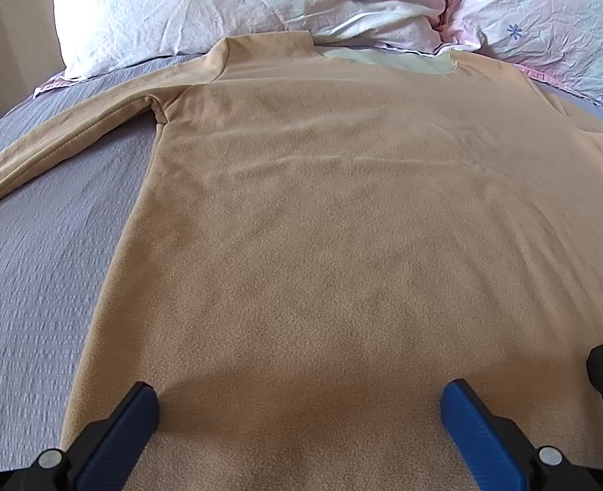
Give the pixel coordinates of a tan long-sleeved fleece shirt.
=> (x=331, y=241)
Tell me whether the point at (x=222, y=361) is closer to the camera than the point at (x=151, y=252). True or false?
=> true
